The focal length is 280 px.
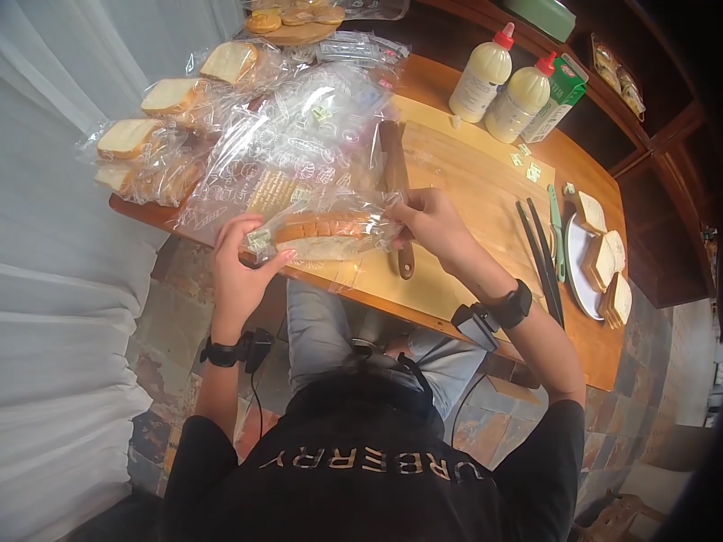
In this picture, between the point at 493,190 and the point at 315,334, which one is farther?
the point at 315,334

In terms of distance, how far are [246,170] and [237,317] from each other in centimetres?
23.6

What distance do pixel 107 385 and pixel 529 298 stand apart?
1.535m

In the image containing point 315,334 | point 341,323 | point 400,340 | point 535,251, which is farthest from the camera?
point 400,340

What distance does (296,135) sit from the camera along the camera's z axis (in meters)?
0.412

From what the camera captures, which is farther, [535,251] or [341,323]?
[341,323]

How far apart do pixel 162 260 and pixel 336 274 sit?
1099mm

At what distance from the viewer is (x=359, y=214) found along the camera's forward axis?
31.9cm

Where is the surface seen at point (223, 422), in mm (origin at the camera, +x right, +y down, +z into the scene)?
(-210, 241, 352)

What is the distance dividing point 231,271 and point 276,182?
0.169 metres

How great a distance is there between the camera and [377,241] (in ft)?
1.099

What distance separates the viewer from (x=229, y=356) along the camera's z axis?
332 millimetres

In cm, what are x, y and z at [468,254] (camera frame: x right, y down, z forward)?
(11.2, -1.7, 27.3)

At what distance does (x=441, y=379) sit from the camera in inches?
23.09

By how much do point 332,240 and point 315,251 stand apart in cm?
3.6

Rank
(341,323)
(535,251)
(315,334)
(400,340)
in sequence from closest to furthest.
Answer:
(535,251) < (315,334) < (341,323) < (400,340)

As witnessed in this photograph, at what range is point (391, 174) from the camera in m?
0.397

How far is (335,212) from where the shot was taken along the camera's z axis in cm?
31.6

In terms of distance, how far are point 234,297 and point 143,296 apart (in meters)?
1.091

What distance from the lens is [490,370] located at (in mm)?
905

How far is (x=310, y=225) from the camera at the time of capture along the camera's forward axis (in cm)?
31.3

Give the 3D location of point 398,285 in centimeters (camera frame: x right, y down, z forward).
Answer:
(5.3, 2.1, 39.5)

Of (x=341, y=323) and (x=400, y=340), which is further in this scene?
(x=400, y=340)
